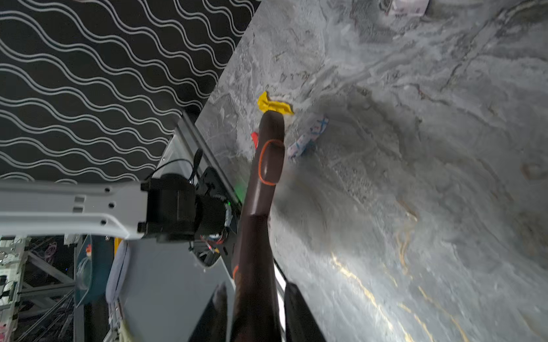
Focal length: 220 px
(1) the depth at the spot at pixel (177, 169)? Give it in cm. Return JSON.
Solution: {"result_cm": 52.6}
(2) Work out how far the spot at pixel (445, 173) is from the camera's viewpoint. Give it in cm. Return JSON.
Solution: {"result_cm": 22.5}
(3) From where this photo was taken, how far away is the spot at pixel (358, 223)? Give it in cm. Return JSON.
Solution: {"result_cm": 26.2}
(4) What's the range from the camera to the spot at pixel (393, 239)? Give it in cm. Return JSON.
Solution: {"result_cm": 24.0}
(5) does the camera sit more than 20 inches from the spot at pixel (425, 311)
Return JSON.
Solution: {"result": false}
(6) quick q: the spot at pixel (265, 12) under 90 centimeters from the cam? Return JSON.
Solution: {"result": true}
